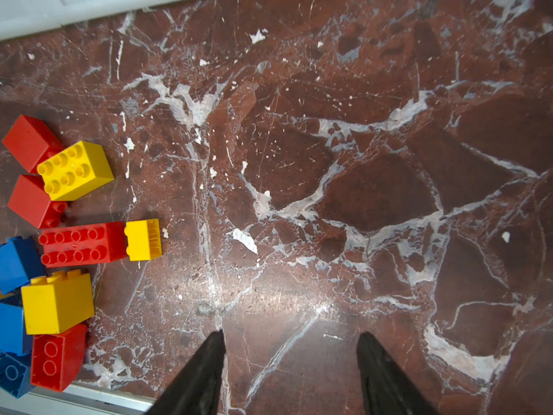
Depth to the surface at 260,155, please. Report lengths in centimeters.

19.8 centimeters or so.

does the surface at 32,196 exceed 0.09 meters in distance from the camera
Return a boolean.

true

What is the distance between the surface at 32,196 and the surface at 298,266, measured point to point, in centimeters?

About 24.5 centimeters apart.

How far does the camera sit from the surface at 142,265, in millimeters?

I'd say 222 millimeters.

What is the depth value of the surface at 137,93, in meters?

Roughly 0.216 meters.

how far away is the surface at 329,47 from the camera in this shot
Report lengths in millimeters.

About 184 millimeters.

